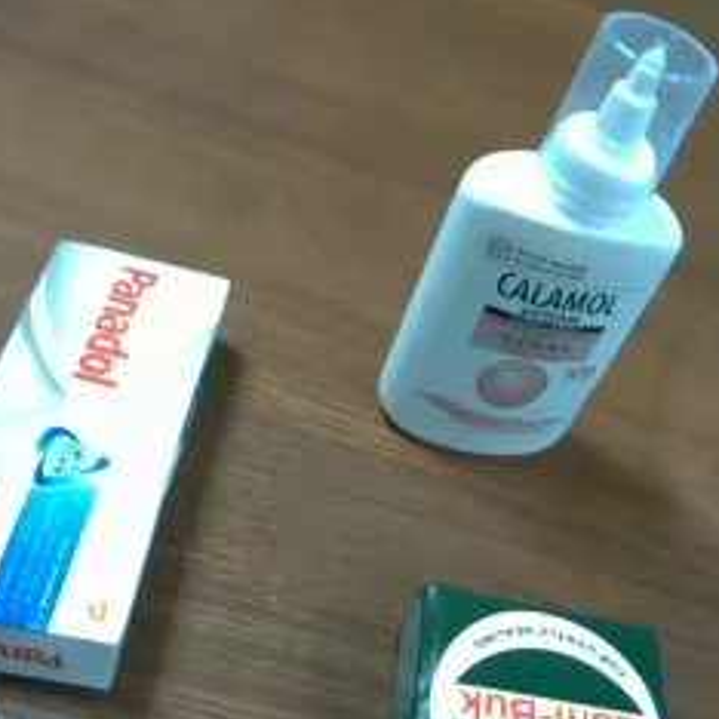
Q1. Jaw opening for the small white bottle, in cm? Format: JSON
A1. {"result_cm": 6.0}

